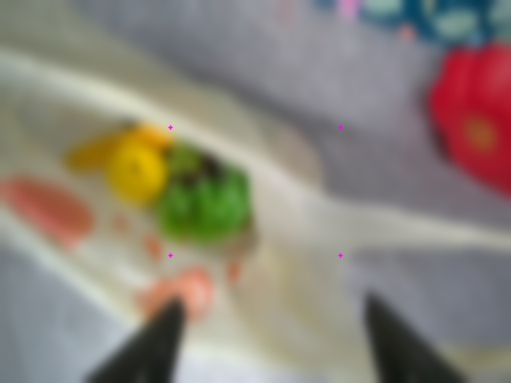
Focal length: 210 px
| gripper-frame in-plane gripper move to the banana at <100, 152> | Left 20.0 centimetres, up 0.7 centimetres |
